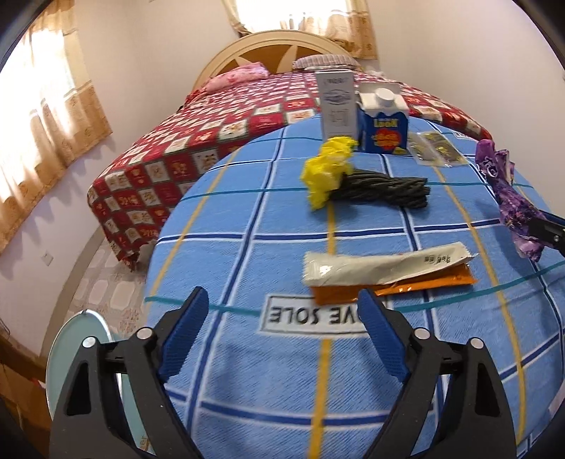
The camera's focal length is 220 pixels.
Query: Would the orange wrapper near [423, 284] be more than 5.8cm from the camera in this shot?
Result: Yes.
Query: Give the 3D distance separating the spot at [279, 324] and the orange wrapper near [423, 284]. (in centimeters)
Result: 11.2cm.
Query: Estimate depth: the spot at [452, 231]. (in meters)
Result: 0.171m.
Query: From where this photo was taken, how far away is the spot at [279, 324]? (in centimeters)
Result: 14.6cm.
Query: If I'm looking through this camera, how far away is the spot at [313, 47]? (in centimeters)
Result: 166.5cm.
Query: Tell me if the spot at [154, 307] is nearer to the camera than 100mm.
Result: No.
